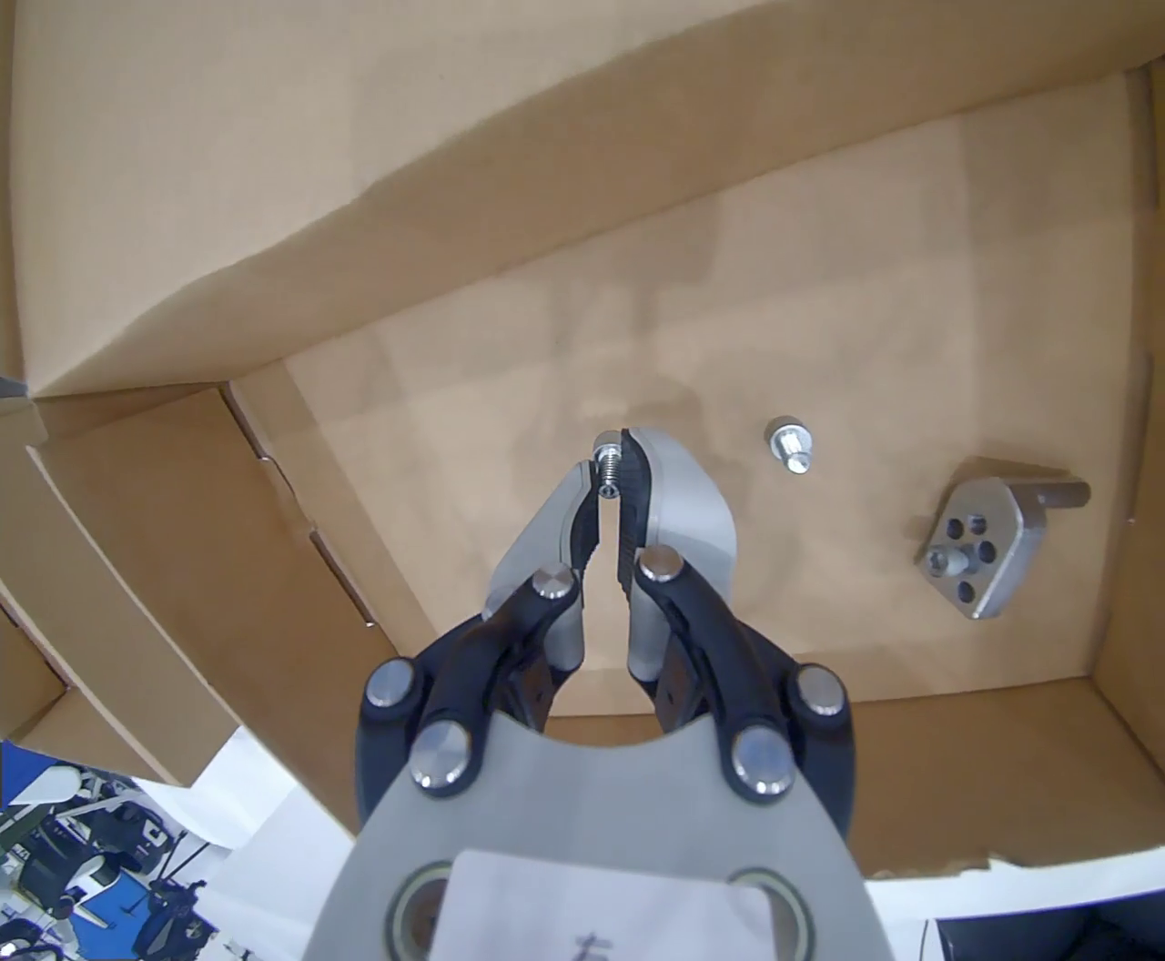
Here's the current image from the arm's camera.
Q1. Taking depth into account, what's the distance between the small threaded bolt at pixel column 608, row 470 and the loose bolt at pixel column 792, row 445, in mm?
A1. 59

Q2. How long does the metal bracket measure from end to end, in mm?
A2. 45

